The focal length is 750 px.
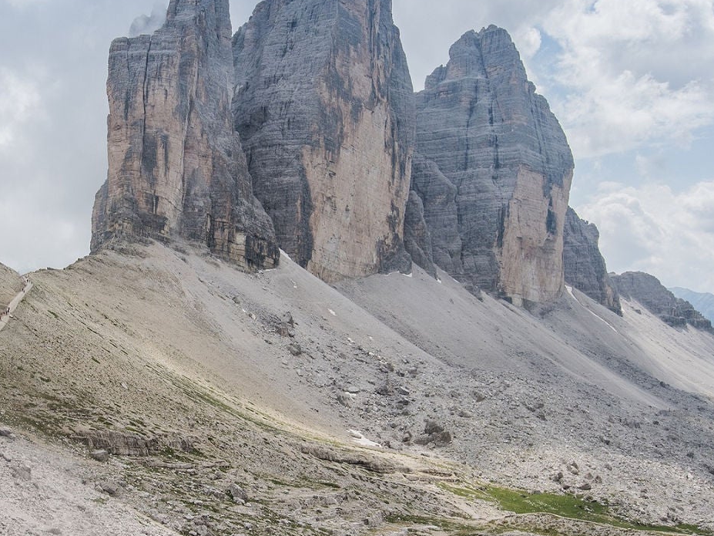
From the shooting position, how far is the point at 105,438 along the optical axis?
3181 centimetres

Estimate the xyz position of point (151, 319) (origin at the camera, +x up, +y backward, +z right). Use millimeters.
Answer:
(-4335, -59284, -16874)

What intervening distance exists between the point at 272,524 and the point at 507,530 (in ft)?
38.3

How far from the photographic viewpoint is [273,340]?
6964cm

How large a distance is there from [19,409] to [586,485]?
3472 centimetres

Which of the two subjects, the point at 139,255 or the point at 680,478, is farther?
the point at 139,255

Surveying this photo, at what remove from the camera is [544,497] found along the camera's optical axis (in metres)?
45.1

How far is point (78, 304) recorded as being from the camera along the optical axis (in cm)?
5162

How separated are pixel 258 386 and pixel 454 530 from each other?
89.5 feet

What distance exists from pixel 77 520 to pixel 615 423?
63437 millimetres

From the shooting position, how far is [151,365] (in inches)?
1786

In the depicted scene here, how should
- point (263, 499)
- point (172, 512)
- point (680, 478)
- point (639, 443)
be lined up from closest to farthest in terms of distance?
point (172, 512) < point (263, 499) < point (680, 478) < point (639, 443)

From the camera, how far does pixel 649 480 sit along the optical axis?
5369 centimetres

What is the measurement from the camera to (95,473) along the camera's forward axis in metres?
28.0

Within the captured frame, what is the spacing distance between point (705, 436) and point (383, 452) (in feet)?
150

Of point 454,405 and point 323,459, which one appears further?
point 454,405

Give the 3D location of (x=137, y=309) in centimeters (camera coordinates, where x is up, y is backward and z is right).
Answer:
(-356, -5983, -1819)

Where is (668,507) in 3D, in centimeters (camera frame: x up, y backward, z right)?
(-1467, -4702, 1861)

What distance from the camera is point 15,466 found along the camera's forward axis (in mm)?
24295

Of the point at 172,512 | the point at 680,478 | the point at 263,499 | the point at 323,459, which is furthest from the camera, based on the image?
the point at 680,478

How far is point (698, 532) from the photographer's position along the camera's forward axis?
43347 mm

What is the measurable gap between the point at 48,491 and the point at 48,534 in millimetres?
4630

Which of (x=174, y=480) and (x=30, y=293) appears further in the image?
(x=30, y=293)
